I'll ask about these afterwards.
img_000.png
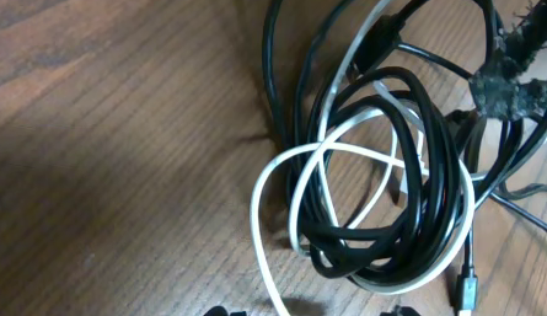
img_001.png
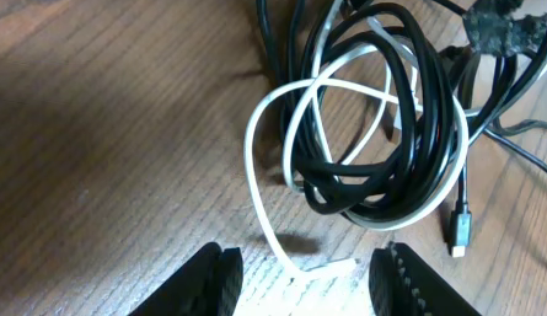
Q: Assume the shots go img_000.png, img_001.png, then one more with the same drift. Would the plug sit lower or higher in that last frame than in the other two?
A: higher
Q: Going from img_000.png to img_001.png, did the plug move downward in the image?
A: no
